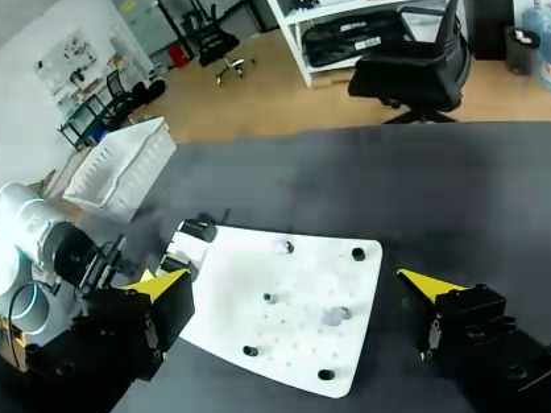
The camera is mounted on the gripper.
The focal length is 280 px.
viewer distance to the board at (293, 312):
26.4cm
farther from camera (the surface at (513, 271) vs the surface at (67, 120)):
The surface at (67, 120)
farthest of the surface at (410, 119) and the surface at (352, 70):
The surface at (352, 70)
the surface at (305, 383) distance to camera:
21.6cm
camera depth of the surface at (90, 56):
313.0cm
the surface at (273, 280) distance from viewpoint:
29.6cm
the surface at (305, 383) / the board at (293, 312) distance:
7.4cm
